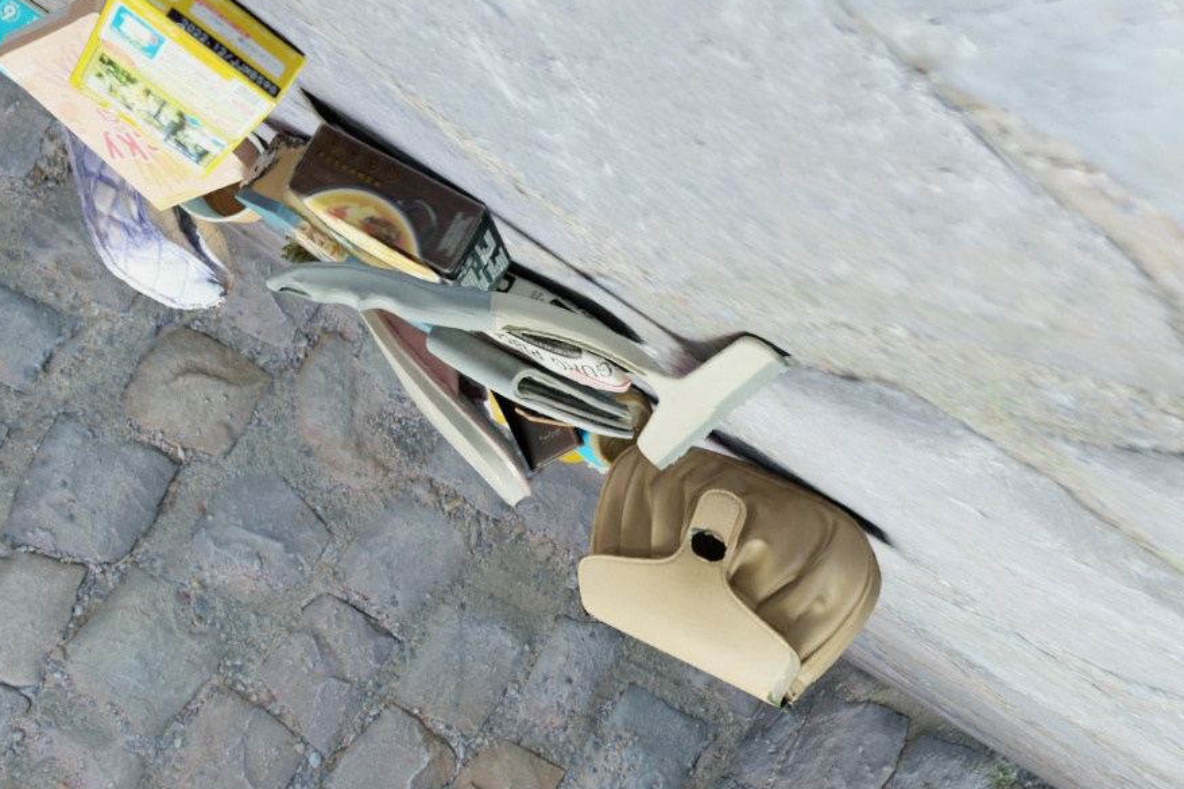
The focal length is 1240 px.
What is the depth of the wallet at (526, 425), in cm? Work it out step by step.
Opposite edges: (481, 400), (583, 445)
Physical size: about 8.5 cm
Size in the image = sqrt((583 - 481)^2 + (445 - 400)^2) = 111 px
Depth = focal length * physical size / size in the image = 1240 * 8.5 / 111 = 95.0 cm
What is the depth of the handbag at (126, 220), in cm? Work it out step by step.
Opposite edges: (60, 127), (220, 304)
Physical size: about 20.0 cm
Size in the image = sqrt((220 - 60)^2 + (304 - 127)^2) = 239 px
Depth = focal length * physical size / size in the image = 1240 * 20.0 / 239 = 103.8 cm
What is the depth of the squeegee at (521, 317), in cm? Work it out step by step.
Opposite edges: (270, 277), (786, 370)
Physical size: about 27.4 cm
Size in the image = sqrt((786 - 270)^2 + (370 - 277)^2) = 524 px
Depth = focal length * physical size / size in the image = 1240 * 27.4 / 524 = 64.8 cm
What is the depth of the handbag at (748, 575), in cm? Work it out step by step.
Opposite edges: (599, 497), (863, 627)
Physical size: about 20.5 cm
Size in the image = sqrt((863 - 599)^2 + (627 - 497)^2) = 294 px
Depth = focal length * physical size / size in the image = 1240 * 20.5 / 294 = 86.5 cm
